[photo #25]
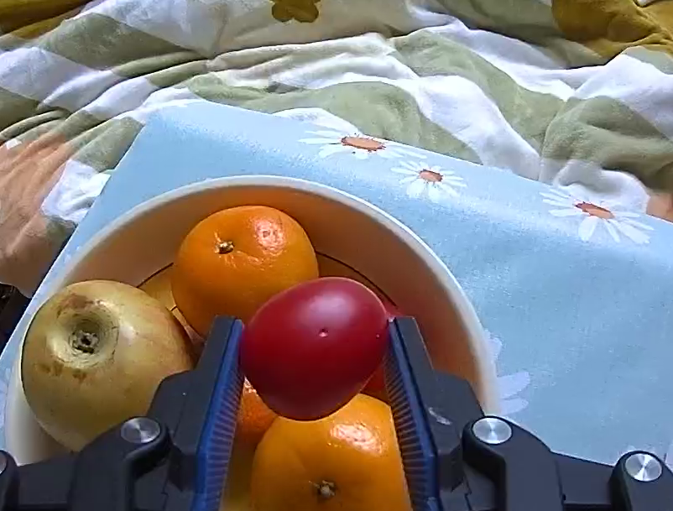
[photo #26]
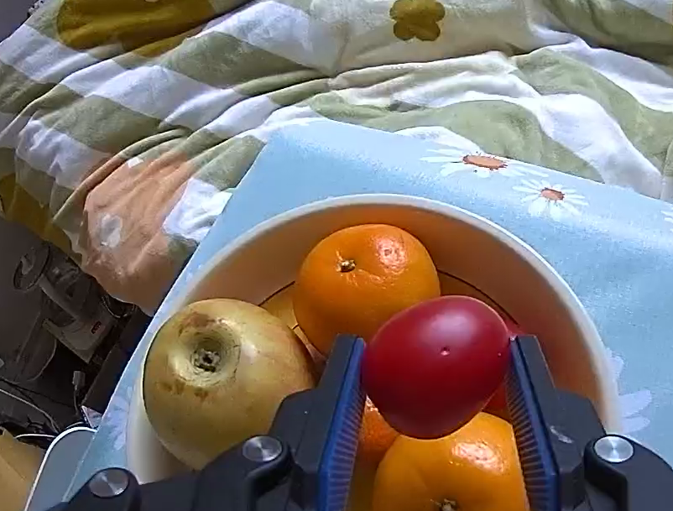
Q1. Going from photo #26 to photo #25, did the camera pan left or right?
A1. Right

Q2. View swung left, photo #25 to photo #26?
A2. Yes

